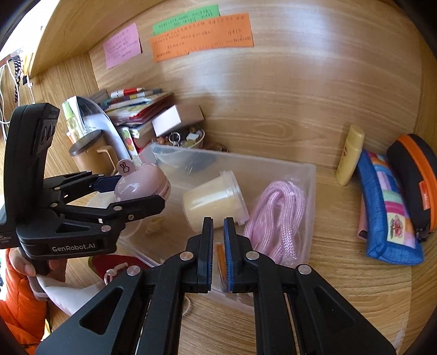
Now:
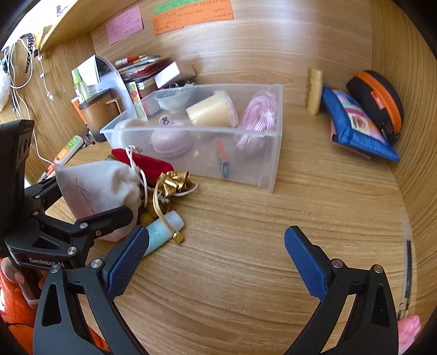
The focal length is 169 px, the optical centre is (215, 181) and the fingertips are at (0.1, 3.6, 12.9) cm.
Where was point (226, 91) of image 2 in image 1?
[235, 171]
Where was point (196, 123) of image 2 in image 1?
[193, 216]
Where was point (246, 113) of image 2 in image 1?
[260, 201]
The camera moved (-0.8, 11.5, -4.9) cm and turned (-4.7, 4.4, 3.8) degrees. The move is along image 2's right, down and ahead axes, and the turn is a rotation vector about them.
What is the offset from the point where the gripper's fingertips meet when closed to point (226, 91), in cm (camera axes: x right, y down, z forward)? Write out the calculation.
Same point in image 1: (235, 171)
Lens distortion: too large to triangulate
Estimated depth ~ 26.1 cm
Right of the camera ~ 1.9 cm
Down from the camera ~ -15.6 cm
From the fingertips = (right, down, depth) - fingertips = (1.9, -15.6, 26.1) - (0.1, 3.6, 12.9) = (1.8, -19.2, 13.2) cm
Would the fingertips close on that exact spot? no
